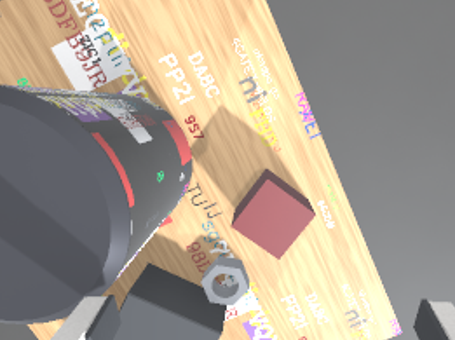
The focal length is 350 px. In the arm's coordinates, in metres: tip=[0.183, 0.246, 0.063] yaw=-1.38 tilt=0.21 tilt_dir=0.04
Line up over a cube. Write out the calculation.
Cube: pixel (272, 215)
Going straight down, the gripper lands at: (264, 219)
Offset right in the image ≈ 0.004 m
Offset up in the image ≈ 0.002 m
Image right, in the arm's axes = (cos(yaw), sin(yaw)) = (cos(-1.38), sin(-1.38)) = (0.190, -0.982)
Image up, in the arm's axes = (-sin(yaw), cos(yaw)) = (0.982, 0.190)
Move = offset right * image right + offset up * image up = 0.004 * (0.190, -0.982) + 0.002 * (0.982, 0.190) = (0.003, -0.004) m
Goal = tip + move = (0.183, 0.246) + (0.003, -0.004) = (0.186, 0.242) m
Distance to move = sqrt(0.003^2 + (-0.004)^2) = 0.005 m
Already lined up (within 0.02 m)? 0.005 < 0.02, so yes
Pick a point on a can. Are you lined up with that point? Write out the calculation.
Can: pixel (23, 194)
Going straight down, the gripper lands at: (264, 219)
Offset right in the image ≈ -0.069 m
Offset up in the image ≈ 0.033 m
Image right, in the arm's axes = (cos(yaw), sin(yaw)) = (cos(-1.38), sin(-1.38)) = (0.190, -0.982)
Image up, in the arm's axes = (-sin(yaw), cos(yaw)) = (0.982, 0.190)
Move = offset right * image right + offset up * image up = -0.069 * (0.190, -0.982) + 0.033 * (0.982, 0.190) = (0.019, 0.074) m
Goal = tip + move = (0.183, 0.246) + (0.019, 0.074) = (0.202, 0.320) m
Distance to move = sqrt(0.019^2 + 0.074^2) = 0.076 m
Lined up (within 0.02 m)? 0.076 >= 0.02, so no
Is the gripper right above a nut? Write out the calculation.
Nut: pixel (222, 292)
Going straight down, the gripper lands at: (264, 219)
Offset right in the image ≈ -0.026 m
Offset up in the image ≈ -0.057 m
Image right, in the arm's axes = (cos(yaw), sin(yaw)) = (cos(-1.38), sin(-1.38)) = (0.190, -0.982)
Image up, in the arm's axes = (-sin(yaw), cos(yaw)) = (0.982, 0.190)
Move = offset right * image right + offset up * image up = -0.026 * (0.190, -0.982) + (-0.057) * (0.982, 0.190) = (-0.061, 0.015) m
Goal = tip + move = (0.183, 0.246) + (-0.061, 0.015) = (0.122, 0.261) m
Distance to move = sqrt((-0.061)^2 + 0.015^2) = 0.063 m
Lined up (within 0.02 m)? 0.063 >= 0.02, so no
